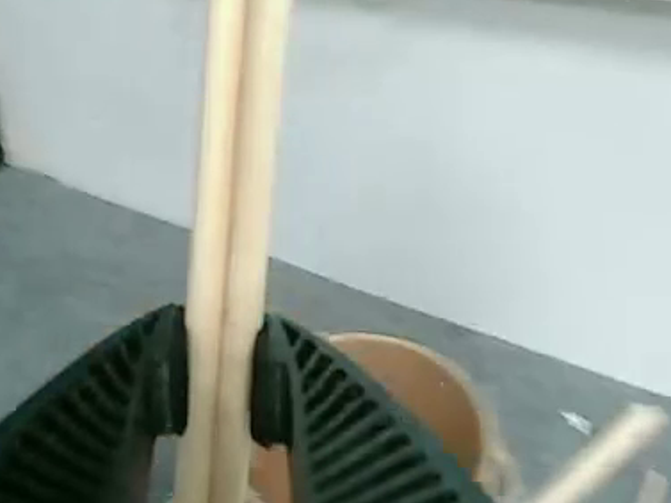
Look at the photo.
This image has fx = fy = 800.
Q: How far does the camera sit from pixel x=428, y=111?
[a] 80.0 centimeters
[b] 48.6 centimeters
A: b
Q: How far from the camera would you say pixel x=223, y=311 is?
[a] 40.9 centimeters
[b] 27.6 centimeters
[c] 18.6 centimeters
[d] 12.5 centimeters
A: d
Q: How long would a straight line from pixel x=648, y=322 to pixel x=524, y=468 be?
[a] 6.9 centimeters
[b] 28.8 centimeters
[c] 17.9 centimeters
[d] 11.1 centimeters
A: d
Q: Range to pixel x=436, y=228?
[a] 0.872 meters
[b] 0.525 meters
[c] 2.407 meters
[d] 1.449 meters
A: b
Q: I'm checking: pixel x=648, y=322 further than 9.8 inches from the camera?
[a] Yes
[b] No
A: a
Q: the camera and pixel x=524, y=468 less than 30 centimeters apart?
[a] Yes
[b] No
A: b
